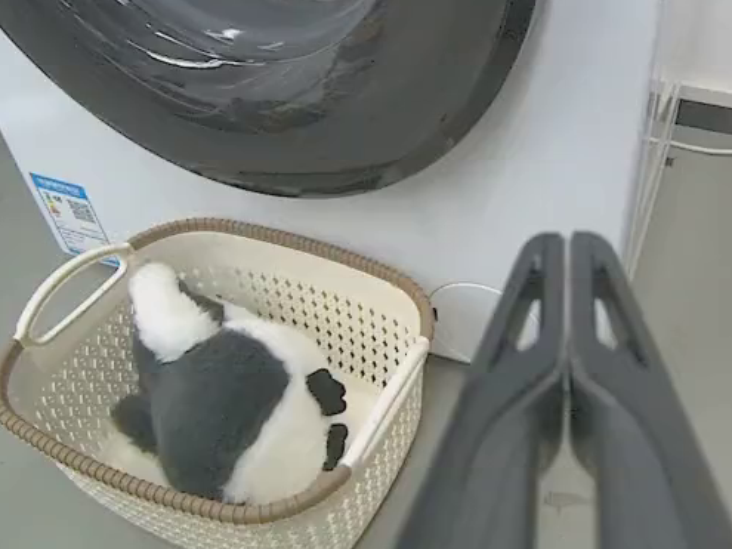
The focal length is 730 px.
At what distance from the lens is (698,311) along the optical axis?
29.53 inches

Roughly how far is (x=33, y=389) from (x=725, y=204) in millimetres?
757

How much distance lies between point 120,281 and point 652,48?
0.495 m

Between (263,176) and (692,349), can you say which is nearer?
(263,176)

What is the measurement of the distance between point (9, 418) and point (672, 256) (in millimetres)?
652

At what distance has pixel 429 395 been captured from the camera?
71.7 centimetres

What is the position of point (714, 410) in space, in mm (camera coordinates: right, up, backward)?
(333, -135, -663)

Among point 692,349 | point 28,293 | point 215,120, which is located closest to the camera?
point 215,120

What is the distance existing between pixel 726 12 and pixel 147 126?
0.705 meters

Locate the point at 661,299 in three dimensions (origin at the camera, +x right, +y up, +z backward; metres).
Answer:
(0.324, -0.030, -0.768)

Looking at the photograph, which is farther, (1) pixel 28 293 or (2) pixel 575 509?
(1) pixel 28 293

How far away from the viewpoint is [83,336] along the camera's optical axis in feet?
2.238

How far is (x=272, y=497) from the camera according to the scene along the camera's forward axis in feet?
1.977

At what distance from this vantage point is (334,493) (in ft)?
1.687

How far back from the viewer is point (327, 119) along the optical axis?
0.514 m

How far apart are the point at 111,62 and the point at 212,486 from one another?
323 millimetres

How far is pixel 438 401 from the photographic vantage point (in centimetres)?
70.8

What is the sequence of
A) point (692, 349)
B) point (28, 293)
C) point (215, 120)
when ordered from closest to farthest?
point (215, 120) < point (692, 349) < point (28, 293)

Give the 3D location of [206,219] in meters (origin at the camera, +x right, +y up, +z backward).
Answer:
(-0.139, 0.051, -0.707)

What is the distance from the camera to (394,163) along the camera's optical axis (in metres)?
0.504

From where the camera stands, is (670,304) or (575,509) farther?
(670,304)

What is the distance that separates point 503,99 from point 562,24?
0.240ft

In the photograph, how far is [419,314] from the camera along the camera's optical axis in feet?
1.966
